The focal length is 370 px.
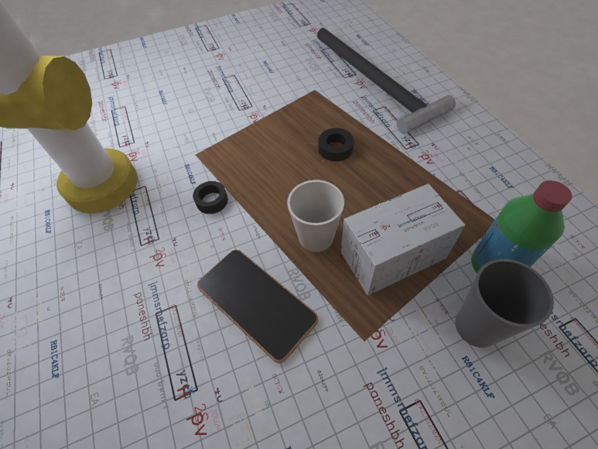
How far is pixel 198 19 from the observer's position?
7.426 ft

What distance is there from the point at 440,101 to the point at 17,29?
1.929 feet

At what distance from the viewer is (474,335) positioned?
0.402 metres

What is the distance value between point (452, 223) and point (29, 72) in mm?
499

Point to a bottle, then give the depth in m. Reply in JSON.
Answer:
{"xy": [525, 227], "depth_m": 0.381}

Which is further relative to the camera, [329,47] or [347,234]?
[329,47]

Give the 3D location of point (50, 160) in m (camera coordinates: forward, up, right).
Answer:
(0.630, 0.108, -0.420)

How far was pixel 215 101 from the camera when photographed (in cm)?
70.1

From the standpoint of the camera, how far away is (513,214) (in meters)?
0.391

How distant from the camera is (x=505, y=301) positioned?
413 mm

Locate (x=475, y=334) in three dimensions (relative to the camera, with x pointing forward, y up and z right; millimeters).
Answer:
(399, -119, 190)

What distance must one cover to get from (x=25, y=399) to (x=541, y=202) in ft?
1.930

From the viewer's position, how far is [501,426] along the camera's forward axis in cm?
38.1

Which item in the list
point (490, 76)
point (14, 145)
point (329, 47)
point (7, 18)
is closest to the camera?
point (7, 18)

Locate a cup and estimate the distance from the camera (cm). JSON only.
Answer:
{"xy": [507, 299], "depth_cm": 41.0}

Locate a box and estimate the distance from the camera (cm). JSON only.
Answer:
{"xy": [399, 238], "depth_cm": 41.9}

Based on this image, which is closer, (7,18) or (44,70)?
(7,18)

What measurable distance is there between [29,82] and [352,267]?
1.396 feet

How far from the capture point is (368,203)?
54.8cm

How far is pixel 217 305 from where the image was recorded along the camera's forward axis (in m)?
0.461
